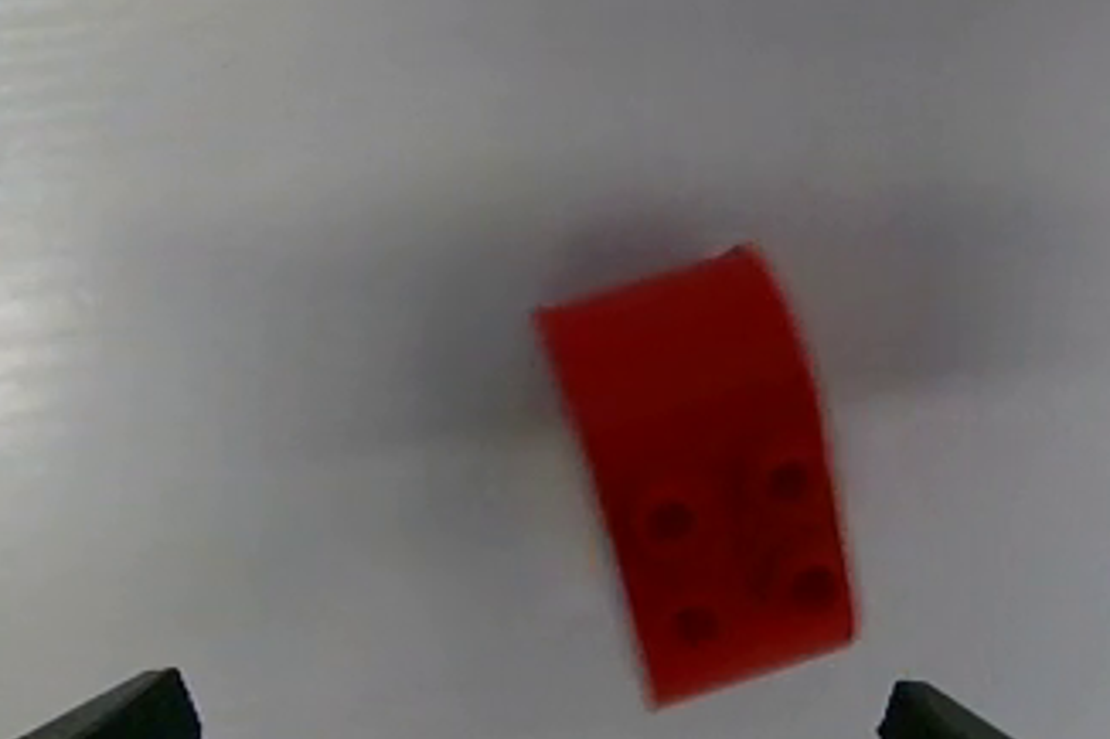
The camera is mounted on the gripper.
the red lego end-to-end length: 0.06 m
the red lego width, estimated: 0.03 m
the red lego z-depth: 0.17 m
